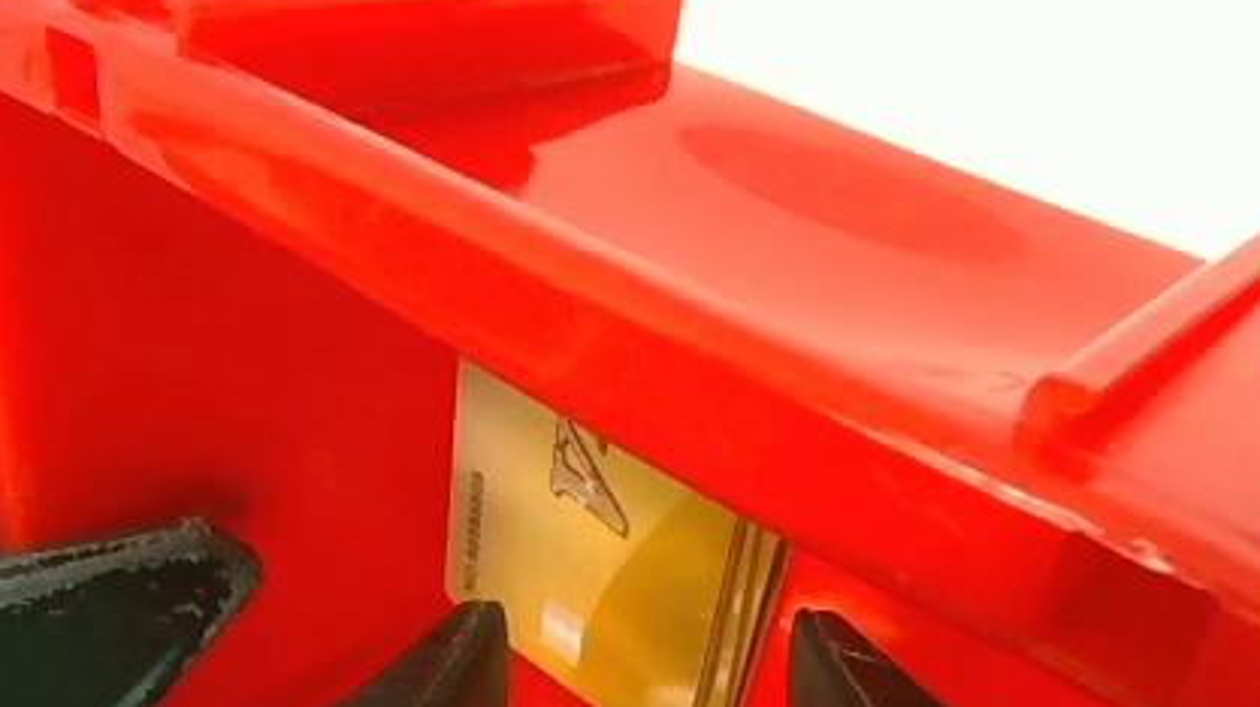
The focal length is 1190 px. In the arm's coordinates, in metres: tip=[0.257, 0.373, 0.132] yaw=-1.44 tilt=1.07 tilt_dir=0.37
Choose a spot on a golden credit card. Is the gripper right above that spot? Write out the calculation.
Golden credit card: pixel (630, 581)
Where the gripper would land: (880, 655)
Gap right in the picture ≈ -0.015 m
Gap up in the picture ≈ 0.009 m
Picture right, in the arm's axes = (cos(yaw), sin(yaw)) = (cos(-1.44), sin(-1.44)) = (0.130, -0.991)
Picture up, in the arm's axes = (-sin(yaw), cos(yaw)) = (0.991, 0.130)
Move = gap right * picture right + gap up * picture up = -0.015 * (0.130, -0.991) + 0.009 * (0.991, 0.130) = (0.007, 0.016) m
New position = tip + move = (0.257, 0.373) + (0.007, 0.016) = (0.264, 0.389) m
Length of the move = sqrt(0.007^2 + 0.016^2) = 0.017 m
Lined up (within 0.02 m)? 0.017 < 0.02, so yes
